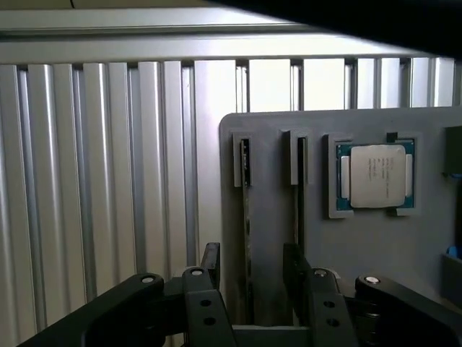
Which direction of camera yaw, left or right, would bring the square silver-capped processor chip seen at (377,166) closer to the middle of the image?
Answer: right
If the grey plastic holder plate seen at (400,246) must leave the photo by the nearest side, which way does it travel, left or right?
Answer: right
